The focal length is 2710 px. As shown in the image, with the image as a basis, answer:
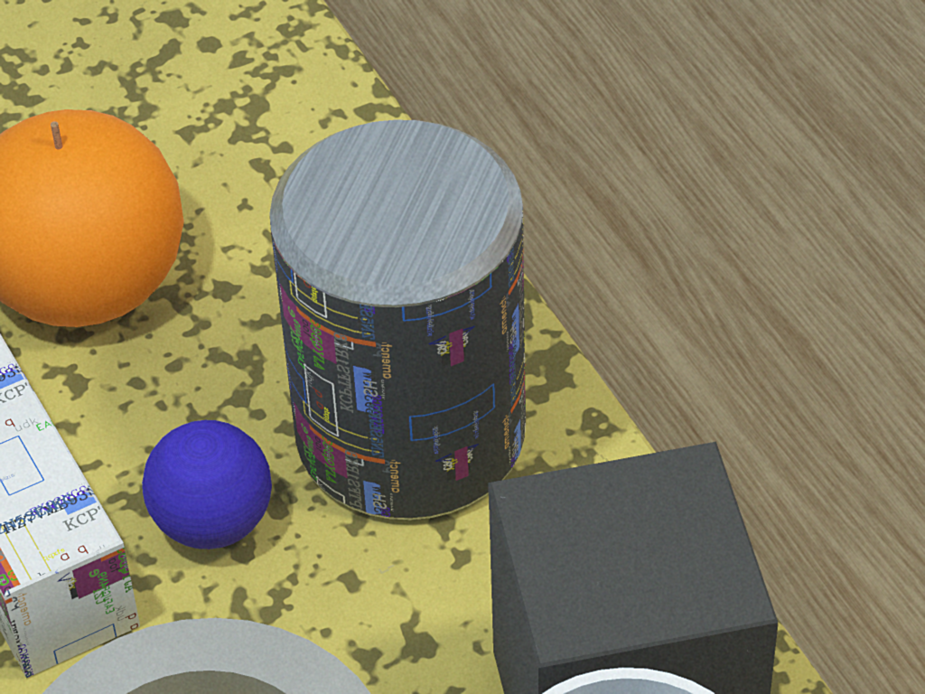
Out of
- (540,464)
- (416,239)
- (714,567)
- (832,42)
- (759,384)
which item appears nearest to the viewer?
(714,567)

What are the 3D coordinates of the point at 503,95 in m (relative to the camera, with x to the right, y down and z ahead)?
(0.029, -0.176, 1.896)

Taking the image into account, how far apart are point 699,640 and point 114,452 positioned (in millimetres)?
236

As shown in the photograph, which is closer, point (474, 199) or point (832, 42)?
point (474, 199)

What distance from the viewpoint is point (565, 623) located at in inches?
28.36

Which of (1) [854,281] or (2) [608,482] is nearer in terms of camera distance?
(2) [608,482]

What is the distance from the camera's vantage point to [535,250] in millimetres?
1801

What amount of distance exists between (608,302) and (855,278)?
16.4 centimetres

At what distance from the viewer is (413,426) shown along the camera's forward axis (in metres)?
0.810

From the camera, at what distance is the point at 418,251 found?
0.775m

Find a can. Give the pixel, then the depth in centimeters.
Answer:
(402, 315), 77.1 centimeters

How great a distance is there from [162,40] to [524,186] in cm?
85.8

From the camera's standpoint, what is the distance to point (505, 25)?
194.2 centimetres

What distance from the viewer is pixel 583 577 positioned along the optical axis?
730 millimetres

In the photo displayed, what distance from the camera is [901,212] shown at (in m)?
1.814

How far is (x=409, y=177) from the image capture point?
0.794m

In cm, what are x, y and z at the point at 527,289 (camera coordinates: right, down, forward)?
(2.2, -1.9, 91.1)

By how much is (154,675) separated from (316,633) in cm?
5.9
